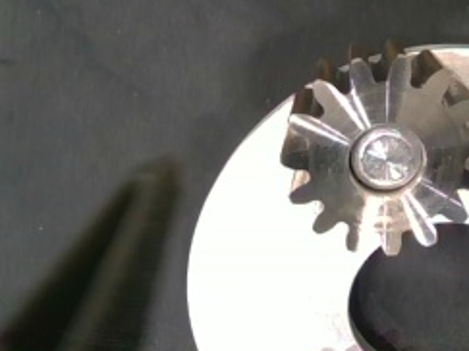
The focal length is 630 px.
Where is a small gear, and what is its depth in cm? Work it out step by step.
Position in the image: (386, 137)
Endpoints: (371, 232), (406, 54)
Span in the image = √((406 - 371)² + (232 - 54)²) = 181 px
Physical span ≈ 3.5 cm
Depth = focal length × physical span / span in the image = 630 × 3.5 / 181 = 12.2 cm
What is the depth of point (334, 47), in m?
0.151
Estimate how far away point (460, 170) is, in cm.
11.6
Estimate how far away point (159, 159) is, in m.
0.162
